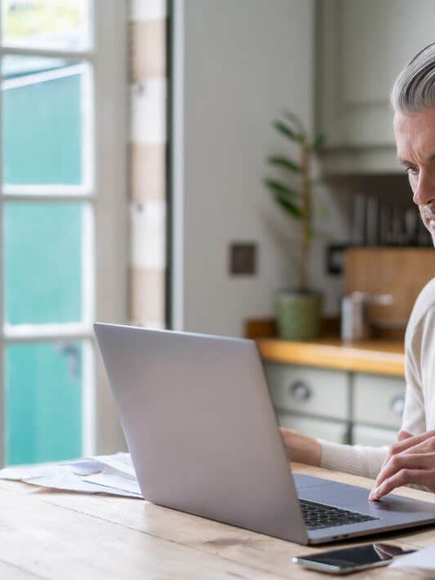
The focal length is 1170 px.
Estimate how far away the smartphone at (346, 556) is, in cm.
122.5
